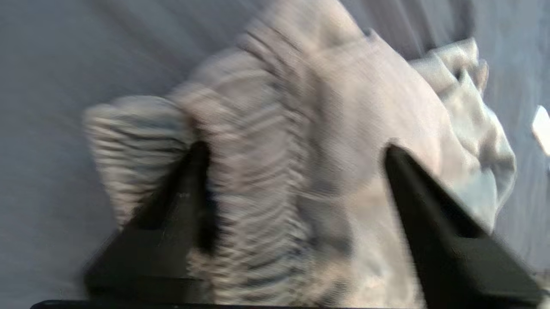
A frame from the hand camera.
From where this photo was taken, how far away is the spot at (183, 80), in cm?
The depth of the spot at (183, 80) is 14.4 cm.
